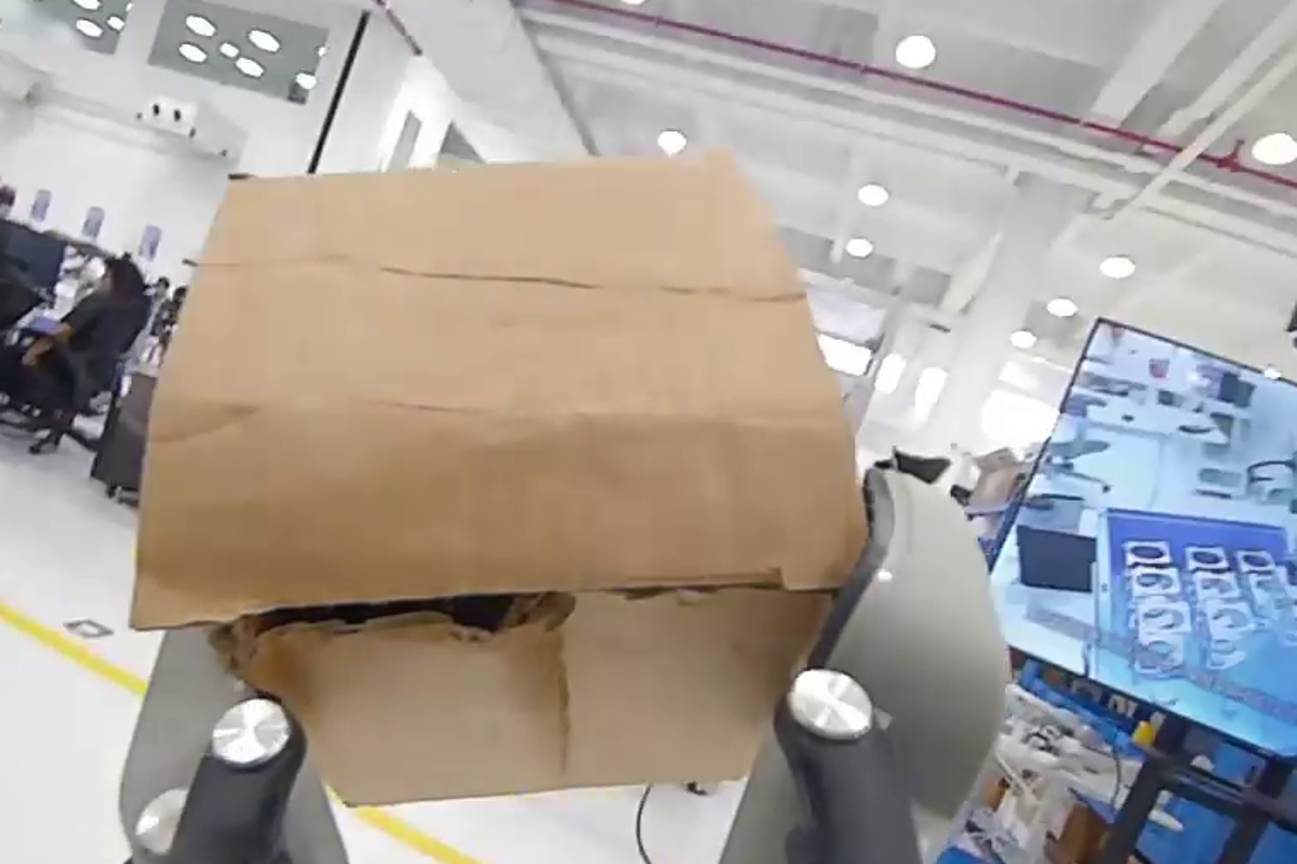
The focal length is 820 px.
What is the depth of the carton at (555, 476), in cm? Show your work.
Actual span ≈ 7.9 cm
Opposite edges: (141, 504), (853, 457)
Span in pixels = √((853 − 141)² + (504 − 457)²) = 714 px
Distance = focal length × actual span ÷ span in pixels = 820 × 7.9 ÷ 714 = 9.1 cm
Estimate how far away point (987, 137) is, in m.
4.808
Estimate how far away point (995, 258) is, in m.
5.287
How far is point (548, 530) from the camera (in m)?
0.090
